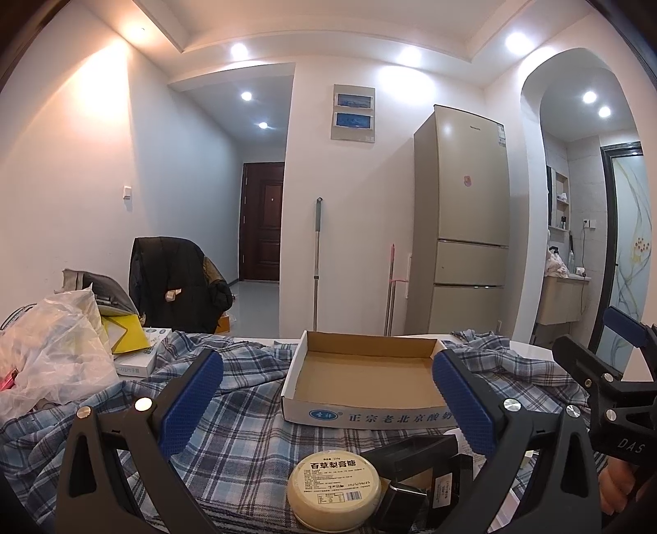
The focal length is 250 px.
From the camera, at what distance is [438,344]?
15.82 inches

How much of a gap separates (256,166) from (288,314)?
3.374 metres

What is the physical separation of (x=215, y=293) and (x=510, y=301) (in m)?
2.011

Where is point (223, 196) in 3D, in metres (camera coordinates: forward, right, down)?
(3.485, -1.599, -1.241)

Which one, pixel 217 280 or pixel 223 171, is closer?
pixel 217 280

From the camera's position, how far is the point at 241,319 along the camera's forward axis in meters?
2.555

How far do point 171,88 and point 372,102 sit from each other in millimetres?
1932

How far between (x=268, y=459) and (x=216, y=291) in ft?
4.438

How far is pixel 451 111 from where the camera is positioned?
3.692 ft

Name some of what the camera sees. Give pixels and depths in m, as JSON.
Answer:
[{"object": "empty cardboard tray", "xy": [361, 372], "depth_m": 0.378}, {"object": "round tin", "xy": [334, 491], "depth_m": 0.132}, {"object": "plaid cloth", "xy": [246, 415], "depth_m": 0.267}]

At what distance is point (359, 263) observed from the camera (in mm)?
1765

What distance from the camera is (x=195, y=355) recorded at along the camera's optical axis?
36.3 cm

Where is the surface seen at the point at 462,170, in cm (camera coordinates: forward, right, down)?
(119.2, 76.0, -60.4)

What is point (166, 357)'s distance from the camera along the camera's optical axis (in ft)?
1.098

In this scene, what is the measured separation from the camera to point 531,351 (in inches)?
17.16

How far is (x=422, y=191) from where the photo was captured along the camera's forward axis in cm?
150.0

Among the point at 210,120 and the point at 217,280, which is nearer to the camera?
the point at 217,280

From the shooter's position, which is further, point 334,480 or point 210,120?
point 210,120
